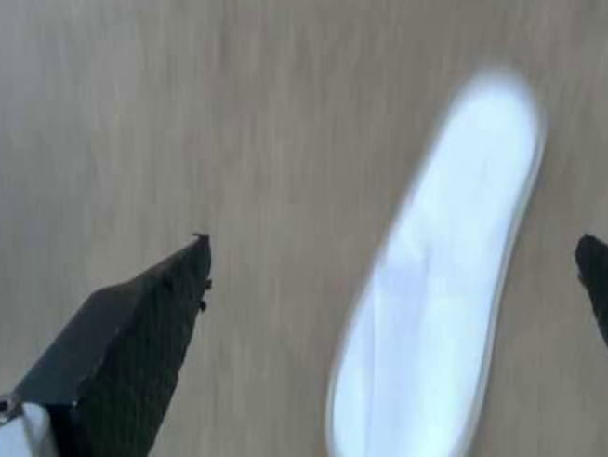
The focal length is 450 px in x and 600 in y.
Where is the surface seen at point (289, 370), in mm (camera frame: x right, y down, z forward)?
(-12, 101, 427)

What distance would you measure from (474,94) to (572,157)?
0.349 feet

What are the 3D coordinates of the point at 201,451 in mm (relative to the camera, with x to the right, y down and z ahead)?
(-94, 157, 430)

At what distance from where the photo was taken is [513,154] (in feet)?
1.340

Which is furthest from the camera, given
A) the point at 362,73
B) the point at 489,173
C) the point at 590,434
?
the point at 362,73

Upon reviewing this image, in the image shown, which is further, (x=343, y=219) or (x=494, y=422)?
(x=343, y=219)

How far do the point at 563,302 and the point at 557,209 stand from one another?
6.8cm

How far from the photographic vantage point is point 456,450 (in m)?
0.346

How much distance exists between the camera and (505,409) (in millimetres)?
352

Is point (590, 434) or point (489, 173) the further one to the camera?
point (489, 173)

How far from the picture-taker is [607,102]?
40.6 cm

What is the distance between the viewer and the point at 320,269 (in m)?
0.451

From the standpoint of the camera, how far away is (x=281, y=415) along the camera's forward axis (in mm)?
415

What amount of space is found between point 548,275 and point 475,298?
7.0 cm

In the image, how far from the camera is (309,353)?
1.397 ft

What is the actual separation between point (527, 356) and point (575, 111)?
193 millimetres

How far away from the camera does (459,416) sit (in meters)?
0.352

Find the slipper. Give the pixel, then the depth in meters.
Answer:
[433,311], 0.375 meters
